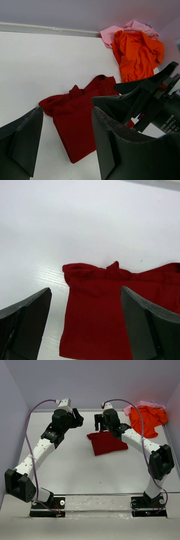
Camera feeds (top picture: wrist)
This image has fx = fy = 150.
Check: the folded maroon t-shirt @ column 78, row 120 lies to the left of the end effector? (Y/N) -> N
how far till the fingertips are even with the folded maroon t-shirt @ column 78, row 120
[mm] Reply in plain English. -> The remaining forward travel before the fingers are even with the folded maroon t-shirt @ column 78, row 120 is 127 millimetres.
